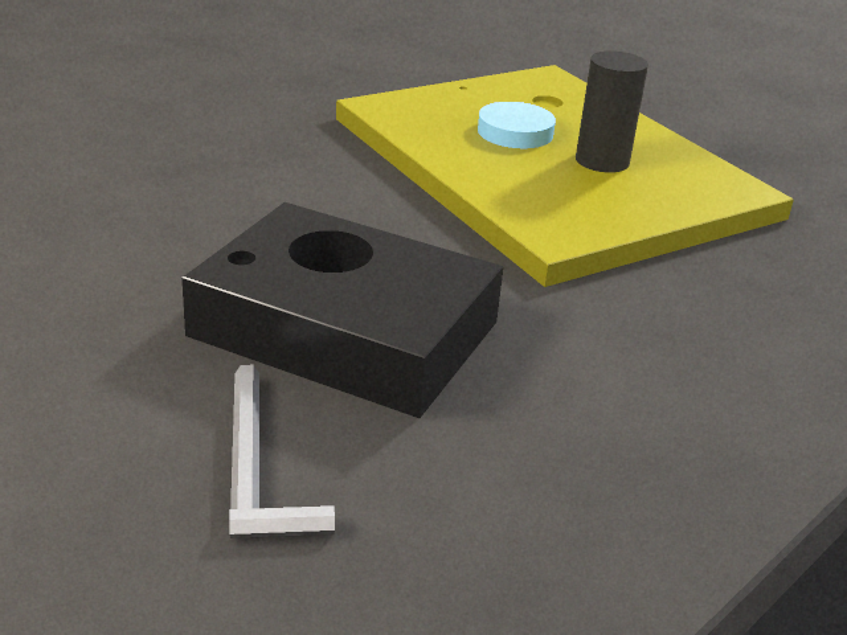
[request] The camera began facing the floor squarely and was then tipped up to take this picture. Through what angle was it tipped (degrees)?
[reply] 57°
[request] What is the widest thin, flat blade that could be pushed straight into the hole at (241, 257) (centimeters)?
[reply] 1.1 cm
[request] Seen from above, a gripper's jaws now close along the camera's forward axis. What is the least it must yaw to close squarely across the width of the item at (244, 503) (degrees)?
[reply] 83°
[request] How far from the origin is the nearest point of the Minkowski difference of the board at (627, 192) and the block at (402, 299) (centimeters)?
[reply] 3.9 cm
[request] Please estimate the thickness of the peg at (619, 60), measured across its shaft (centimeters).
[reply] 2.9 cm
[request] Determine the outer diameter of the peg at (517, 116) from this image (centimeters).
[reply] 4.2 cm
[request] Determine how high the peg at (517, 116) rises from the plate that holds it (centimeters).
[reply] 1.0 cm
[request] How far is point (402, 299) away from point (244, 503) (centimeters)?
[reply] 11.0 cm
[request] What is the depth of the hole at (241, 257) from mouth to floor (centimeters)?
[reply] 0.4 cm
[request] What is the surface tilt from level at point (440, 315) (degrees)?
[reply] 0°
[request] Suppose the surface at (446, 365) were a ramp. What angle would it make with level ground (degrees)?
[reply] 90°
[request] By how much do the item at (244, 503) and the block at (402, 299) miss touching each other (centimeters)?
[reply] 1.1 cm
